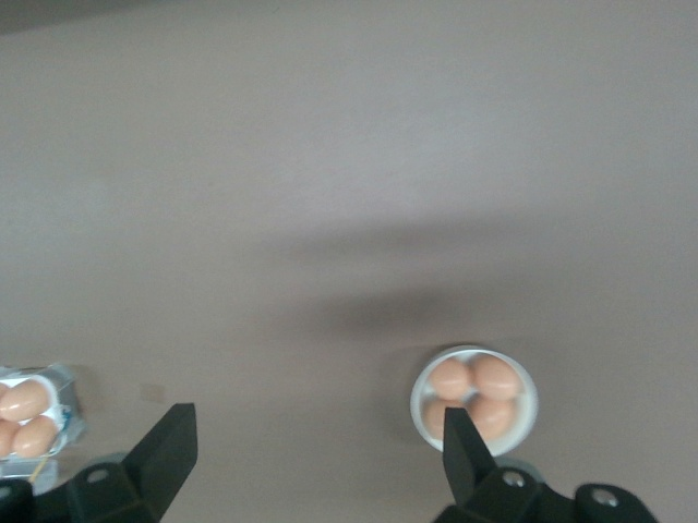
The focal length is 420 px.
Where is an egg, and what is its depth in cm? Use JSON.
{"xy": [497, 381], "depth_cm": 41.1}
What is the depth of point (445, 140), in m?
0.429
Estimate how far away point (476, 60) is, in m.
0.415
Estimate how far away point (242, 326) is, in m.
0.482
